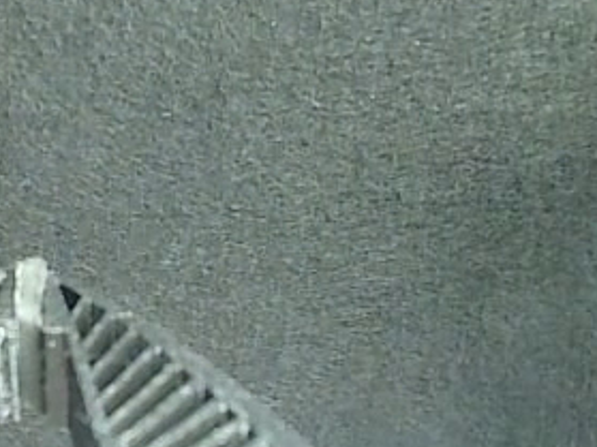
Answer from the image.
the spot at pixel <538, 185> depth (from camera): 212 mm
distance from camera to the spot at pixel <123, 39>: 189 mm
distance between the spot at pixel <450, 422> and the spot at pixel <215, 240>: 65 mm
